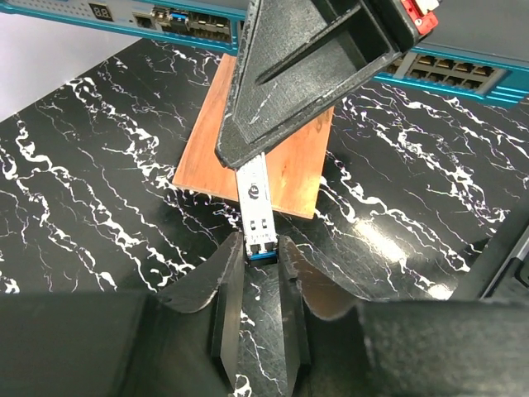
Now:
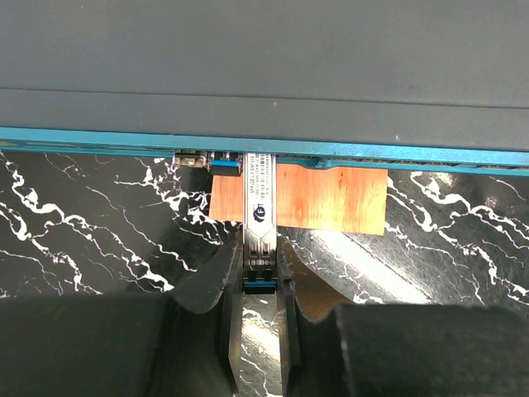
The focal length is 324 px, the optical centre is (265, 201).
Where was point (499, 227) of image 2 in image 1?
[409, 228]
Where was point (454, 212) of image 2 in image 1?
[373, 210]
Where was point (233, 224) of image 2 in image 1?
[191, 193]
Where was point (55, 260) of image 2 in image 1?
[31, 199]
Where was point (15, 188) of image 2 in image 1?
[18, 140]
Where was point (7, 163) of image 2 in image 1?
[19, 121]
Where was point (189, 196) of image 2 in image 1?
[160, 167]
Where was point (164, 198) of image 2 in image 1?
[139, 166]
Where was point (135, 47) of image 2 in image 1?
out of view
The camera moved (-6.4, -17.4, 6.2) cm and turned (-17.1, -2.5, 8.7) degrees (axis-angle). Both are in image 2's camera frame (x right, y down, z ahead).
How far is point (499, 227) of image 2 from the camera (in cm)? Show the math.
In image 1: (409, 228)
Lens distortion: small
Corrected for the turn = (409, 228) rotated by (17.1, 2.5, -8.7) degrees = (426, 105)
Parallax in y = 105 - 227 = -122 px
Pixels from centre = 105 - 201 = -96 px
Depth = (focal length * move down - pixels from centre * move ahead) / parallax = (324 * (-17.4) - (-96) * 6.2) / (-122) = (-5637.6 - (-595.2)) / (-122) = -5042.4 / (-122) = 41.3 cm
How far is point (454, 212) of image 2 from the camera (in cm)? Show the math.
In image 1: (373, 210)
Lens distortion: small
Corrected for the turn = (373, 210) rotated by (17.1, 2.5, -8.7) degrees = (387, 92)
Parallax in y = 92 - 212 = -120 px
Pixels from centre = 92 - 201 = -109 px
Depth = (focal length * move down - pixels from centre * move ahead) / parallax = (324 * (-17.4) - (-109) * 6.2) / (-120) = (-5637.6 - (-675.8)) / (-120) = -4961.8 / (-120) = 41.3 cm
